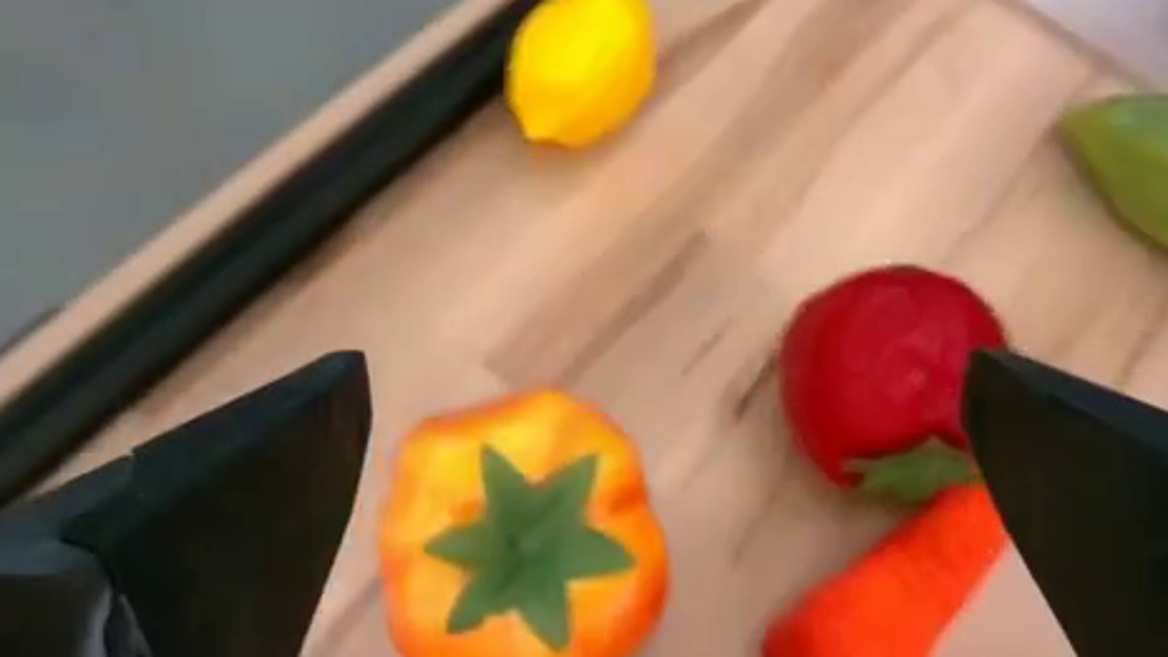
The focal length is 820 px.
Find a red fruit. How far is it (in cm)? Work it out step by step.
Location: (889, 331)
Opposite edges: (850, 481), (918, 268)
Apparent size = √((918 − 850)² + (481 − 268)²) = 224 px
Actual size ≈ 6.3 cm
Distance from the camera = focal length × actual size ÷ apparent size = 820 × 6.3 ÷ 224 = 23.1 cm
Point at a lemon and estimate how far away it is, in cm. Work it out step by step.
Location: (580, 66)
Opposite edges: (509, 64), (653, 64)
Apparent size = 653 − 509 = 144 px
Actual size ≈ 5.1 cm
Distance from the camera = focal length × actual size ÷ apparent size = 820 × 5.1 ÷ 144 = 29.0 cm
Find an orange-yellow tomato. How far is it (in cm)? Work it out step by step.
Location: (529, 519)
Opposite edges: (381, 542), (663, 542)
Apparent size = 663 − 381 = 282 px
Actual size ≈ 7.0 cm
Distance from the camera = focal length × actual size ÷ apparent size = 820 × 7.0 ÷ 282 = 20.4 cm
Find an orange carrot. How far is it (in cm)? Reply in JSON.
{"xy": [849, 645], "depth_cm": 20.8}
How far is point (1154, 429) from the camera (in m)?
0.079
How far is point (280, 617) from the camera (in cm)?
8.4
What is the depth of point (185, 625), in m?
0.068
